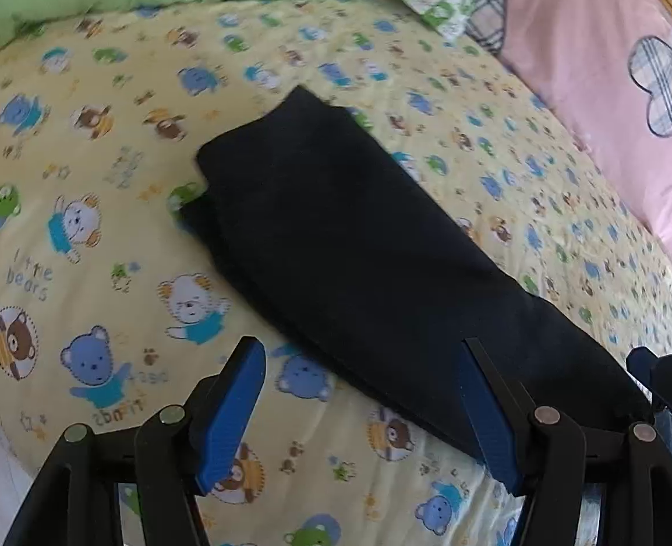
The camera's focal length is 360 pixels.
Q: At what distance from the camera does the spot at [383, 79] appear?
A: ~0.339m
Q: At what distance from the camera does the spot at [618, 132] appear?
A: ~0.475m
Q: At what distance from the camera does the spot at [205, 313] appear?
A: ~0.164m
